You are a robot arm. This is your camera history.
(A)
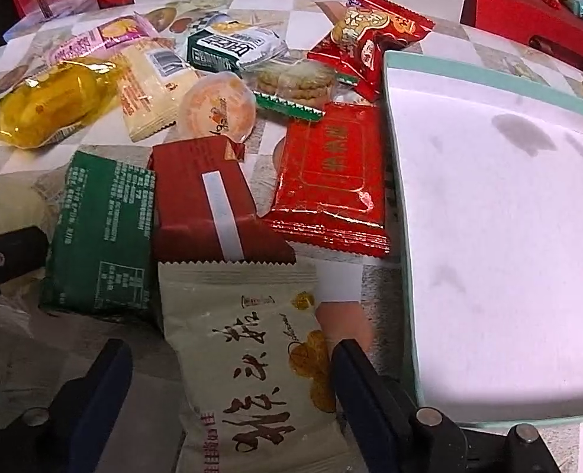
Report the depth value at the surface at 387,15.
around 21.6 centimetres
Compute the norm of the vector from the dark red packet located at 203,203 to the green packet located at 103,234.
around 4.4 centimetres
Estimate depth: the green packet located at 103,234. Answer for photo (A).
around 13.1 centimetres
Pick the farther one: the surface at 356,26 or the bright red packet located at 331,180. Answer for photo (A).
the surface at 356,26
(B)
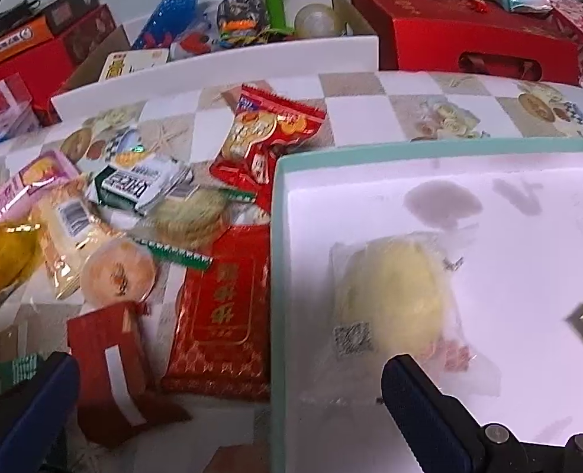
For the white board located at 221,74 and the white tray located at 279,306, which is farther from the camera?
the white board
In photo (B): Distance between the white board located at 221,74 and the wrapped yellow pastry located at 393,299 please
around 31.9 centimetres
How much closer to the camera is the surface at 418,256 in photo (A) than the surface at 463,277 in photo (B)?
3.7 centimetres
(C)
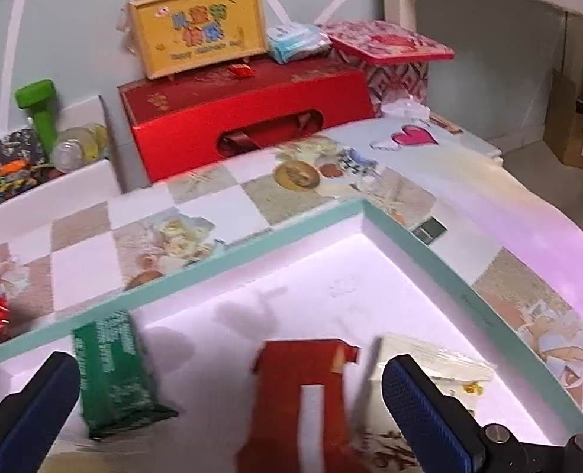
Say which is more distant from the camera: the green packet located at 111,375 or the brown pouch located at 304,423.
the green packet
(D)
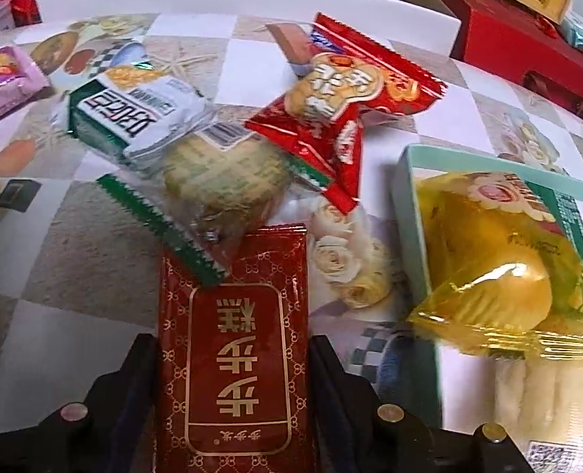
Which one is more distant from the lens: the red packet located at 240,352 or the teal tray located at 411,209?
the teal tray
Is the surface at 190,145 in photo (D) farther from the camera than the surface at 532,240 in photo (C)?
nope
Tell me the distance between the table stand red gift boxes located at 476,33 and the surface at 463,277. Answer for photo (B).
around 37.6 centimetres
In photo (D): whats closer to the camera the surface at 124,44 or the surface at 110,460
the surface at 110,460
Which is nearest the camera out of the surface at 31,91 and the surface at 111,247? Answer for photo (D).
the surface at 111,247
